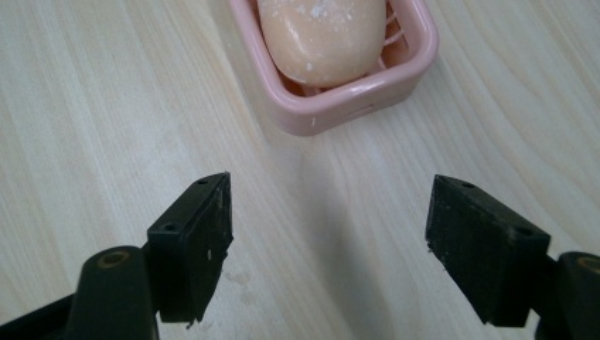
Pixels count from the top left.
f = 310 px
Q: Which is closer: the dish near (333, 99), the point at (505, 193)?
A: The dish near (333, 99).
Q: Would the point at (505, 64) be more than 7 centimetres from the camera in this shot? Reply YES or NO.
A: YES.
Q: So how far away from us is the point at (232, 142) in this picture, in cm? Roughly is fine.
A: 17 centimetres.
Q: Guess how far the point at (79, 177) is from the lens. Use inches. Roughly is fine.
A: 6 inches.
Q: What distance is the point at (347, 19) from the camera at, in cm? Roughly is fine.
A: 13 centimetres.
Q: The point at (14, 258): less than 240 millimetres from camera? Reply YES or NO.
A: YES.
